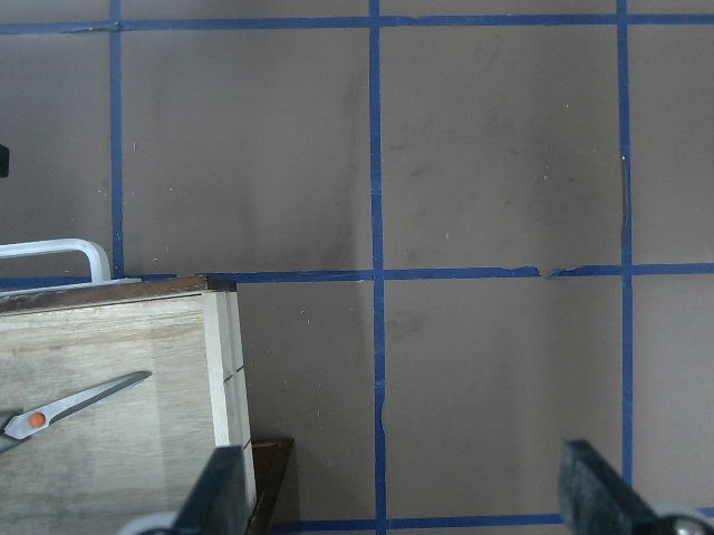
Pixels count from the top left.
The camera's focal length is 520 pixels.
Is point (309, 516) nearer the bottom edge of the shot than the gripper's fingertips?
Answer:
yes
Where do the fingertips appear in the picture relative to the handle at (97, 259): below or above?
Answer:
below
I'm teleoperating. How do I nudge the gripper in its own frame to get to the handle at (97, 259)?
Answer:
left by 9.1 inches, up by 1.5 inches, forward by 10.7 inches
